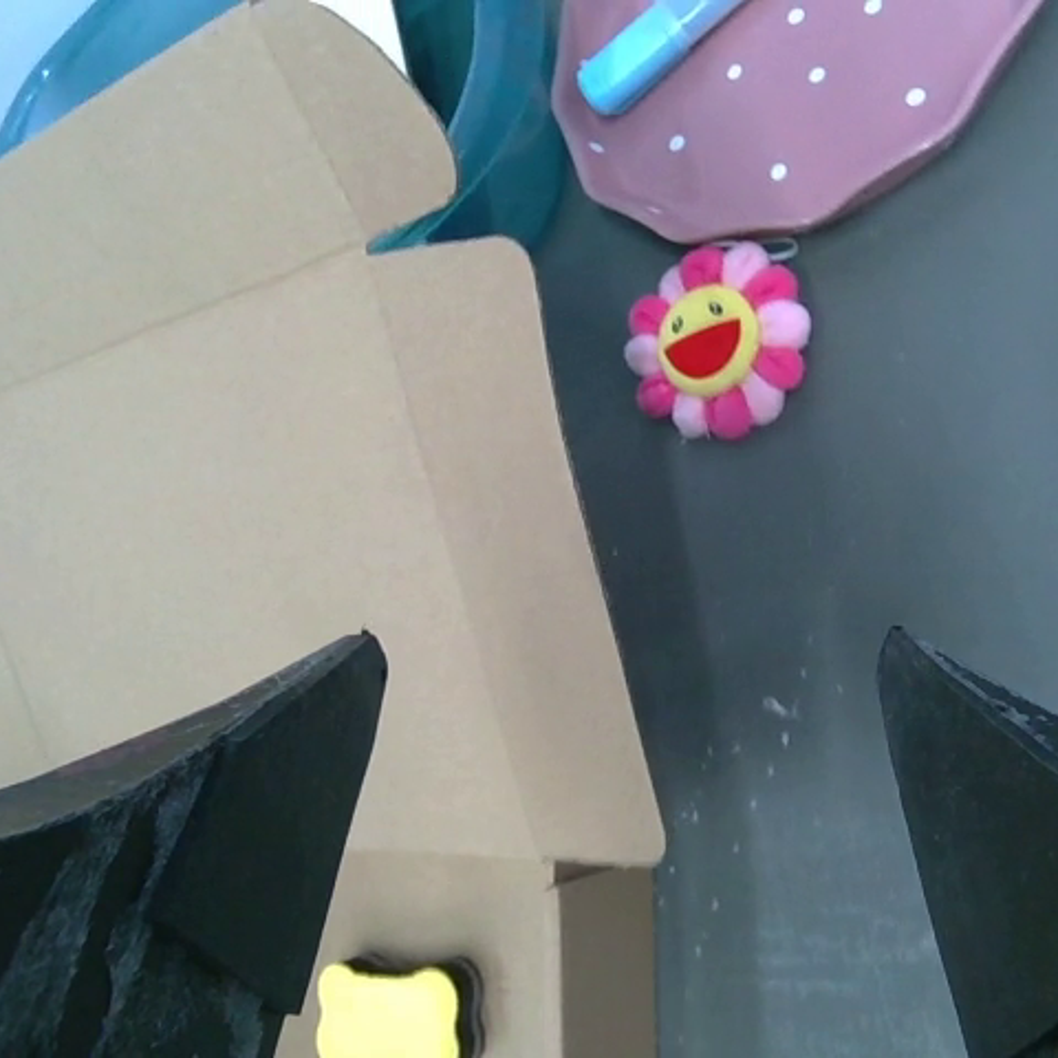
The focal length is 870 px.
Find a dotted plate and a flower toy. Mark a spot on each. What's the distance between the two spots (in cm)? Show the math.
Dotted plate: at (807, 109), depth: about 31.6 cm
Flower toy: at (719, 340), depth: about 30.7 cm
Difference in the image plane: about 9.4 cm
Depth difference = 31.6 - 30.7 = 0.9 cm
Straight-line distance = sqrt(difference in the image plane^2 + depth difference^2) = sqrt(9.4^2 + 0.9^2) = 9.4 cm
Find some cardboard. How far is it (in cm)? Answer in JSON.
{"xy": [243, 439], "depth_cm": 26.3}
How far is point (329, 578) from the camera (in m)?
0.264
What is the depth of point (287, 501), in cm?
26.3
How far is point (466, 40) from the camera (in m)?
0.423
